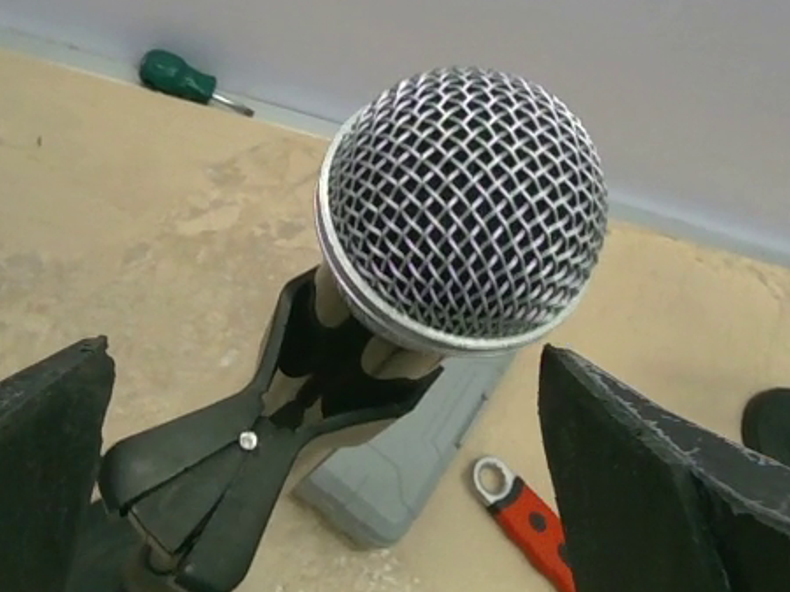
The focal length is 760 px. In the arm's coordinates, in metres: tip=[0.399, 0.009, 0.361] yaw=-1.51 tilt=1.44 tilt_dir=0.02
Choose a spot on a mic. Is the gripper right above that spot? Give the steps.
Mic: at (466, 204)
Where the gripper would land: (325, 360)
Gap right in the image ≈ 0.010 m
Gap up in the image ≈ 0.008 m
Image right, in the arm's axes = (cos(yaw), sin(yaw)) = (cos(-1.51), sin(-1.51)) = (0.061, -0.998)
Image up, in the arm's axes = (-sin(yaw), cos(yaw)) = (0.998, 0.061)
Move = gap right × image right + gap up × image up = 0.010 × (0.061, -0.998) + 0.008 × (0.998, 0.061) = (0.009, -0.009) m
Target = tip + move = (0.399, 0.009) + (0.009, -0.009) = (0.408, 0.000) m
Length of the move = √(0.009² + (-0.009)²) = 0.013 m
Lined up (within 0.02 m)? 0.013 < 0.02, so yes
